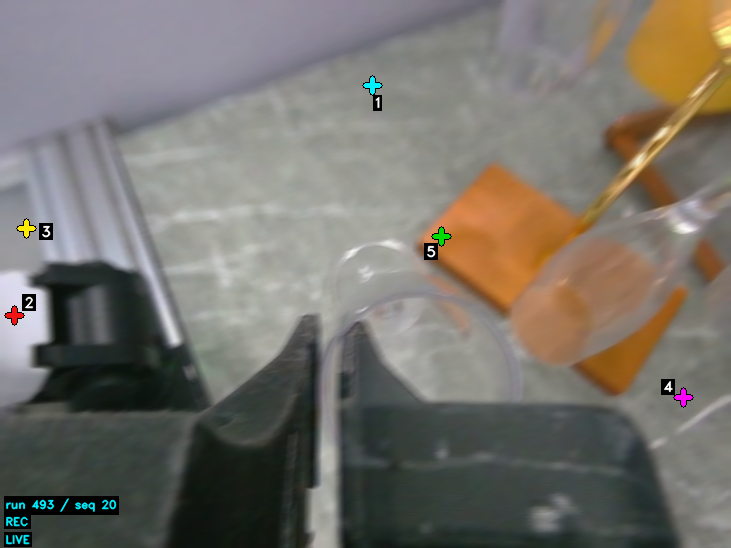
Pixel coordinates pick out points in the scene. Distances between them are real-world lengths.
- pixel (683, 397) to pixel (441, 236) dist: 24.4 cm
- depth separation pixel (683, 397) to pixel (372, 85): 14.3 cm
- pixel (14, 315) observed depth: 26.4 cm
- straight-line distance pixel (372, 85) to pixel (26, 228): 38.8 cm
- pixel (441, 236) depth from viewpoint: 45.6 cm
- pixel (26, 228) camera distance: 47.0 cm
